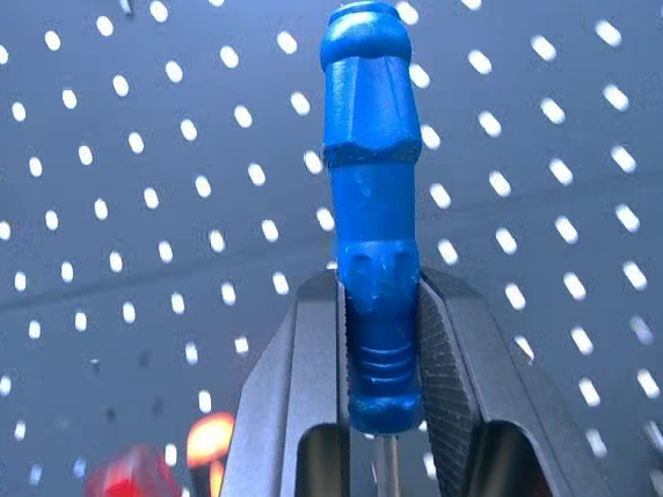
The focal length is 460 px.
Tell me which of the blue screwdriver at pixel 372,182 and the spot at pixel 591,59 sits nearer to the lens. blue screwdriver at pixel 372,182
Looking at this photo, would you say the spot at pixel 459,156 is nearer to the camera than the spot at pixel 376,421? no
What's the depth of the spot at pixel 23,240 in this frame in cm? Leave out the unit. 21.0
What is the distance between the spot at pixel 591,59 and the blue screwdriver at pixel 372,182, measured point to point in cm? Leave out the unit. 14.1
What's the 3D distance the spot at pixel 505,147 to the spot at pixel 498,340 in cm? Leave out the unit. 12.9
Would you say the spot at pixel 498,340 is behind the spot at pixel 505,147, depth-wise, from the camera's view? no
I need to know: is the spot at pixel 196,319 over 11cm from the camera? yes
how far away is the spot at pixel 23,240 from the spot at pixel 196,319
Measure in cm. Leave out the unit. 9.0
